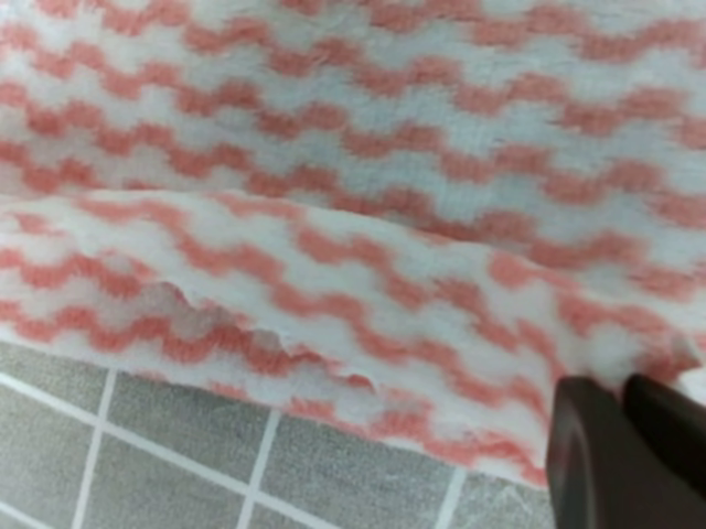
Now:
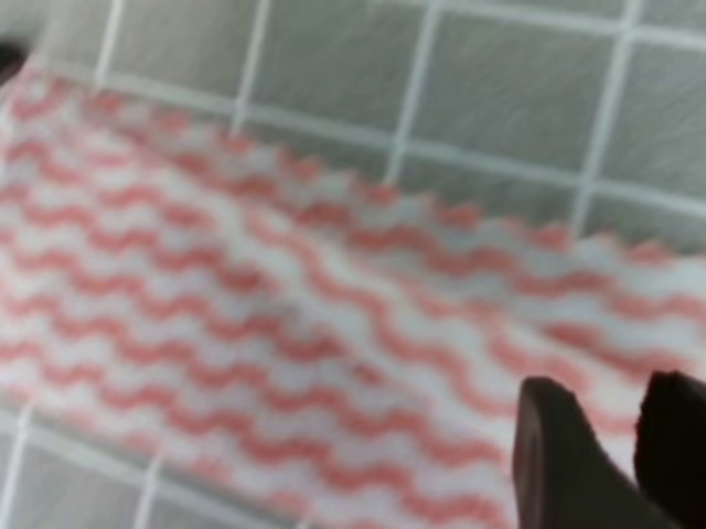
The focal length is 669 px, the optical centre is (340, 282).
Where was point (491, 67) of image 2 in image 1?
out of view
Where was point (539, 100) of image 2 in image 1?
out of view
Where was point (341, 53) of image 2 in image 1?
out of view
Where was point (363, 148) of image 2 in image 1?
out of view
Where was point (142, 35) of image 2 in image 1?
out of view
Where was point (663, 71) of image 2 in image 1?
out of view
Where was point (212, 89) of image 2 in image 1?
out of view
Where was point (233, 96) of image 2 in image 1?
out of view
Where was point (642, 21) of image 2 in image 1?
out of view
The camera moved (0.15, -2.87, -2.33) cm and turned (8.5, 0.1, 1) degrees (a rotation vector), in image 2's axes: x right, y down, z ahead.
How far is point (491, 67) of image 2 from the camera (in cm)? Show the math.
Match in image 1: out of view, so can't triangulate
Estimated depth ~ 17.5 cm
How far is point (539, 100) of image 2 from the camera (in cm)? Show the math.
Match in image 1: out of view, so can't triangulate
Estimated depth ~ 17.2 cm
